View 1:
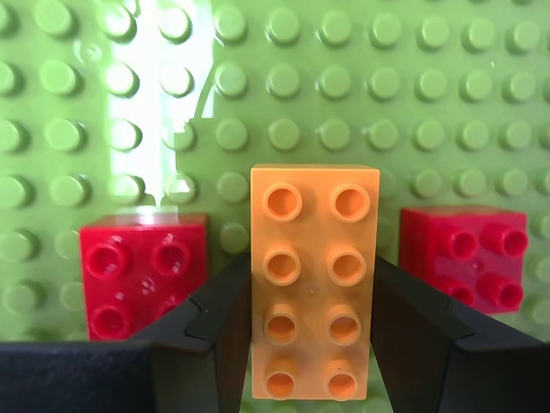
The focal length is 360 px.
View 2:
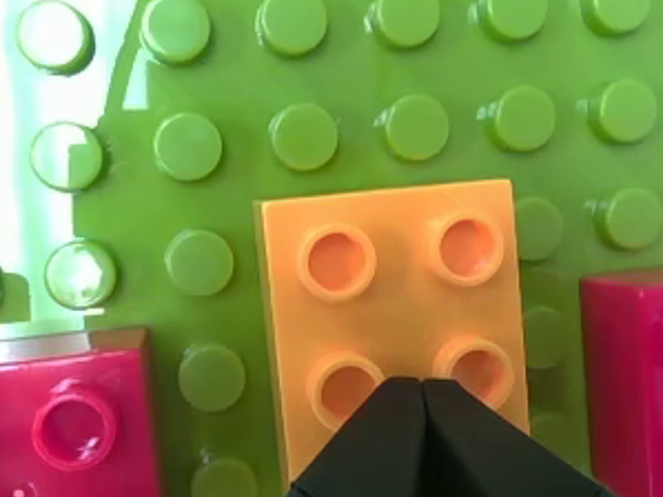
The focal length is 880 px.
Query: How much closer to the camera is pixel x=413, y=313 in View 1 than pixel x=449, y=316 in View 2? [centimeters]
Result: 3.7
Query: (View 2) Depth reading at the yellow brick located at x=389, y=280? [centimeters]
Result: 10.7
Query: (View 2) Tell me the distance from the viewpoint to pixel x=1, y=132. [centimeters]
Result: 11.0
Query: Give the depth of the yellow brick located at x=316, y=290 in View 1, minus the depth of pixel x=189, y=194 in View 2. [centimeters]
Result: -2.0
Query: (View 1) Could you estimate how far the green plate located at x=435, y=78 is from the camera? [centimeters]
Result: 11.4
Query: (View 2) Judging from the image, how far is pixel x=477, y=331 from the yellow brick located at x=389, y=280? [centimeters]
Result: 1.3
